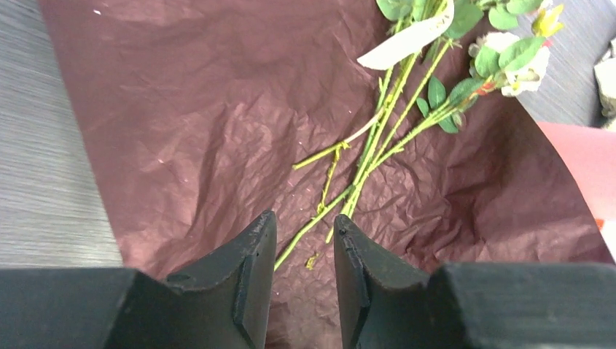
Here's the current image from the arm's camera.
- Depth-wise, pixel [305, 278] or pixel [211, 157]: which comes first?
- Pixel [211, 157].
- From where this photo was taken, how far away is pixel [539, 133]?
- Around 406 mm.
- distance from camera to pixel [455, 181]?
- 447 mm.
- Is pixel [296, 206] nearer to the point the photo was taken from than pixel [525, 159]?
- yes
